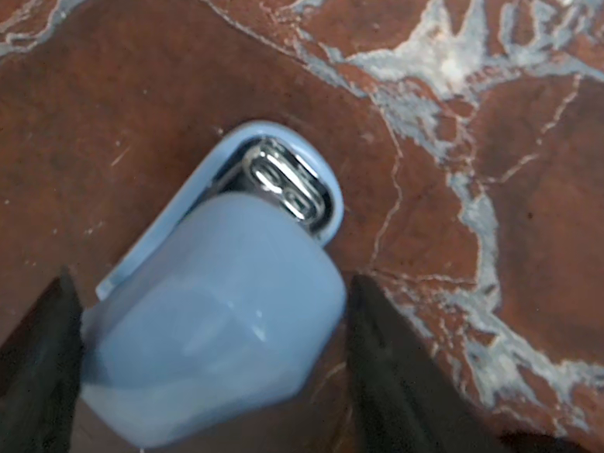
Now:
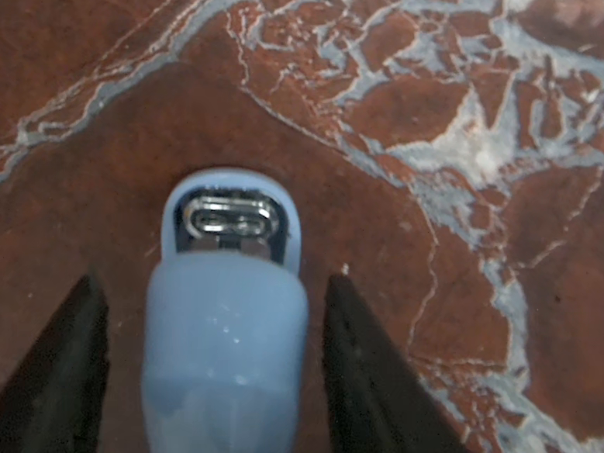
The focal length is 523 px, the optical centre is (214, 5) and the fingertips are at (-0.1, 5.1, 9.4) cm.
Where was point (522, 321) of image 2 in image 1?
[492, 238]
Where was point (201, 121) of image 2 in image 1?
[160, 30]
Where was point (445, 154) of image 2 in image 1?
[408, 63]
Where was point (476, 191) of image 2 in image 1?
[442, 101]
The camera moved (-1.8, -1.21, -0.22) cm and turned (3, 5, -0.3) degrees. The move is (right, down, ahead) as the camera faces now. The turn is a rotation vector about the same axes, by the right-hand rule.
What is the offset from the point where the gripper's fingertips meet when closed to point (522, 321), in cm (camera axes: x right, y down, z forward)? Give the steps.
In image 1: (492, 238)
Lens distortion: small
With the camera's turn undone = (492, 238) rotated by (-3, -5, 0.3) degrees = (441, 262)
Disparity in x = 441 - 522 = -81 px
Pixels from centre = 441 - 214 = 227 px
Depth = (focal length * move right - pixels from centre * move ahead) / disparity = (523 * (-1.8) - 227 * (-0.22)) / (-81) = (-941.4 - (-49.94)) / (-81) = -891.46 / (-81) = 11.0 cm
Right of the camera ≈ 6.5 cm
Down from the camera ≈ 6.2 cm
From the fingertips = (right, down, depth) - fingertips = (6.5, 6.2, 11.0) - (-0.1, 5.1, 9.4) = (6.6, 1.1, 1.6) cm
If I closed now, would that point be between the fingertips? no
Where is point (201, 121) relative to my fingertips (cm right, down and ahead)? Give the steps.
In image 1: (160, 30)
Lens distortion: small
With the camera's turn undone = (160, 30) rotated by (-3, -5, 0.3) degrees = (113, 58)
Disparity in x = 113 - 201 = -88 px
Pixels from centre = 113 - 214 = -101 px
Depth = (focal length * move right - pixels from centre * move ahead) / disparity = (523 * (-1.8) - (-101) * (-0.22)) / (-88) = (-941.4 - 22.22) / (-88) = -963.62 / (-88) = 11.0 cm
Right of the camera = (x - centre x) * depth / focal length = (201 - 214) * 11.0 / 523 = -0.3 cm
Down from the camera = (y - centre y) * depth / focal length = (121 - 5) * 11.0 / 523 = 2.4 cm
From the fingertips = (right, down, depth) - fingertips = (-0.3, 2.4, 11.0) - (-0.1, 5.1, 9.4) = (-0.2, -2.7, 1.6) cm
If I closed now, would that point be between the fingertips? no
